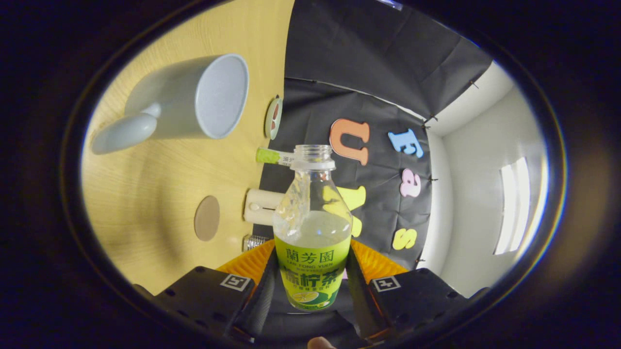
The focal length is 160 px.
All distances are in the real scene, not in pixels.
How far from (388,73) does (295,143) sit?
0.863m

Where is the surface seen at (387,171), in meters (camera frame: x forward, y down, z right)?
(1.009, -0.047, 0.510)

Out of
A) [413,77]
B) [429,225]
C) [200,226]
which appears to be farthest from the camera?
[429,225]

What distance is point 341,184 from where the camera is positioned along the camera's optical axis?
0.912 m

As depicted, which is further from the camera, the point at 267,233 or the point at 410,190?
the point at 410,190

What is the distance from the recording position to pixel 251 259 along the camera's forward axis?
98 millimetres

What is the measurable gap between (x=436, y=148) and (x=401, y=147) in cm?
69.7

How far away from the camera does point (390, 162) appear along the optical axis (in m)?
1.030

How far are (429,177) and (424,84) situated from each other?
0.928m

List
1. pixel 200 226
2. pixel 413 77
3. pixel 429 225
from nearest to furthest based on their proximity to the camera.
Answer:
pixel 200 226 < pixel 413 77 < pixel 429 225

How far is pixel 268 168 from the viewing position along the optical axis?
79.2 cm

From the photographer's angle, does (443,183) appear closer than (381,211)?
No

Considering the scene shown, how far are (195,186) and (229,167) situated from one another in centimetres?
14.1

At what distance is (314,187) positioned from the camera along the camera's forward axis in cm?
11.1

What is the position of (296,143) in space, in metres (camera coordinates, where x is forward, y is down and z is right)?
(0.850, -0.217, -0.101)

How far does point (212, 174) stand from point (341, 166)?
2.467ft

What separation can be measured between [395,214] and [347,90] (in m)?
1.073

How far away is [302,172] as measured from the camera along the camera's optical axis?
113 millimetres

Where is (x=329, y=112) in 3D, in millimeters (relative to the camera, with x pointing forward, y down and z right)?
(915, -476, 94)

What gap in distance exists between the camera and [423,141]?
1.172 meters

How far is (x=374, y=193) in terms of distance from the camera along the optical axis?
962 mm

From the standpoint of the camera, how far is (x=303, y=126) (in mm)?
864

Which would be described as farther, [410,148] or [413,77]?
[410,148]
